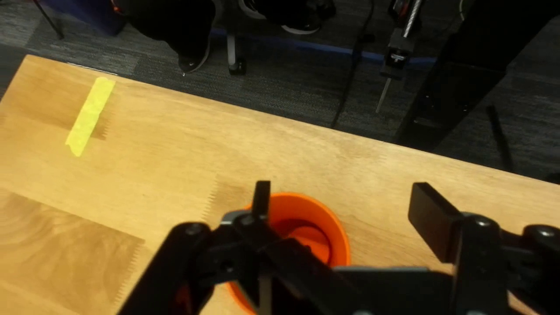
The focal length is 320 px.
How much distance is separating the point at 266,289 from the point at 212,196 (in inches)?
7.98

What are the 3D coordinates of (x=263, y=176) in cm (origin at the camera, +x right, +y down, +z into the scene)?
(-1.7, 1.5, 29.5)

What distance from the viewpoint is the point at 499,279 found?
83mm

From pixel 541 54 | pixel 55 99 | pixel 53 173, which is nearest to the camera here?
pixel 53 173

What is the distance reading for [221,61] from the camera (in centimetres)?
121.8

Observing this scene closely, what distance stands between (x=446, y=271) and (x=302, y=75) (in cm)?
98.3

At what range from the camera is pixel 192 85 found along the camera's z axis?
47.44 inches

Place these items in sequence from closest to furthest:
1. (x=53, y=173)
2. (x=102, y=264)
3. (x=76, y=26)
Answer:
(x=102, y=264) → (x=53, y=173) → (x=76, y=26)

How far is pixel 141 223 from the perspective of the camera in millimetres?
297

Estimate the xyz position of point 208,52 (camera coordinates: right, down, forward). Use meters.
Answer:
(-0.276, -0.401, 1.204)

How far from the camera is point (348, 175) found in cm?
28.5

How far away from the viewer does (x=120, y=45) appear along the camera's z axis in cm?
130.5

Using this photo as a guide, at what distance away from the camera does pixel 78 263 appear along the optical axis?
0.965 feet

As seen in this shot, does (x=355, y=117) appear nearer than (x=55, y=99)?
No

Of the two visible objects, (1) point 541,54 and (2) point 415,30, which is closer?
(2) point 415,30

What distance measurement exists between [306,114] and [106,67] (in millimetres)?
832

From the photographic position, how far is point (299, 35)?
3.950 feet

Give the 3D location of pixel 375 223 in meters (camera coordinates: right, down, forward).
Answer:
(0.079, 0.054, 0.271)

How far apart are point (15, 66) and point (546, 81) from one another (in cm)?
200.4

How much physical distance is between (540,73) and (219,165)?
1201mm

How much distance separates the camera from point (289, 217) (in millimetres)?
259

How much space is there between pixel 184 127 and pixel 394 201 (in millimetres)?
209

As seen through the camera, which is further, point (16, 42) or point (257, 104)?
point (16, 42)
